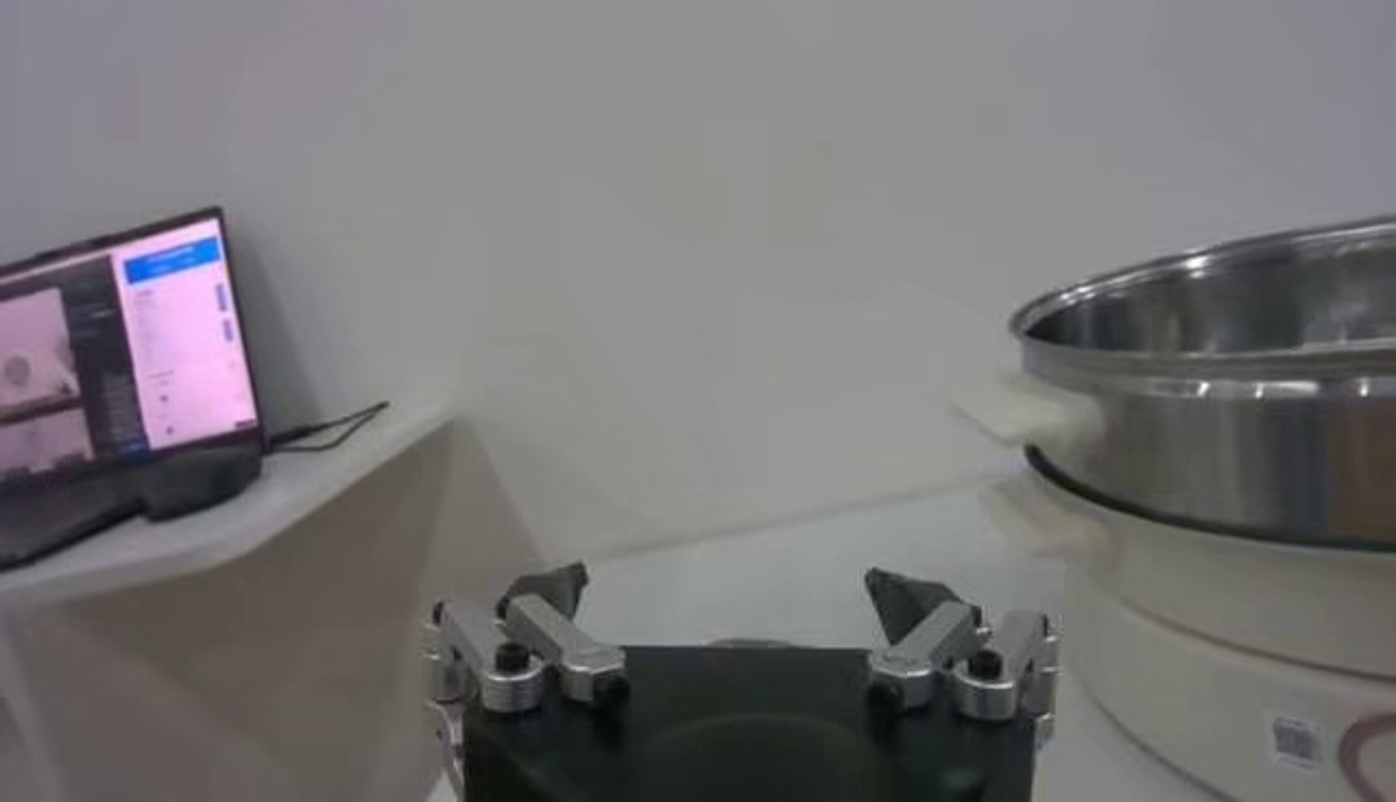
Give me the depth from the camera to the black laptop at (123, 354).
around 734 mm
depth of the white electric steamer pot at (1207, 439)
around 270 mm
